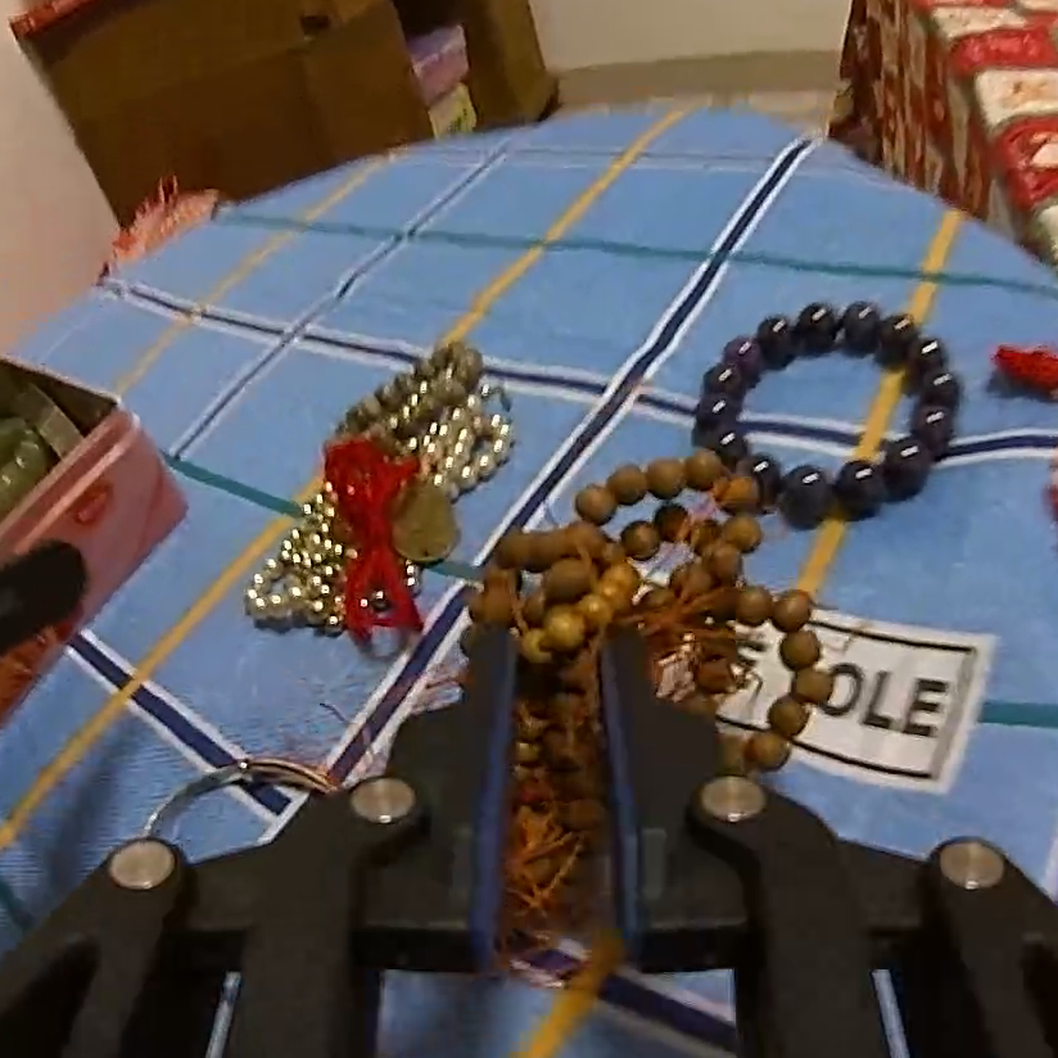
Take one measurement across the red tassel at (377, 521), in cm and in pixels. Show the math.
Physical span ≈ 5.1 cm
Endpoints: (367, 439), (391, 626)
Span in pixels = √((391 - 367)² + (626 - 439)²) = 189 px
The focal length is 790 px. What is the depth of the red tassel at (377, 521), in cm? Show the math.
Distance from the camera = focal length · physical span / span in pixels = 790 · 5.1 / 189 = 21.3 cm
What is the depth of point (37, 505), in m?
0.209
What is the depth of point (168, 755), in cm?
18.5
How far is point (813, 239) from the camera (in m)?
0.280
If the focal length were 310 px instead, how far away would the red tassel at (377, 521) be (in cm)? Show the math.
Distance from the camera = focal length · physical span / span in pixels = 310 · 5.1 / 189 = 8.4 cm
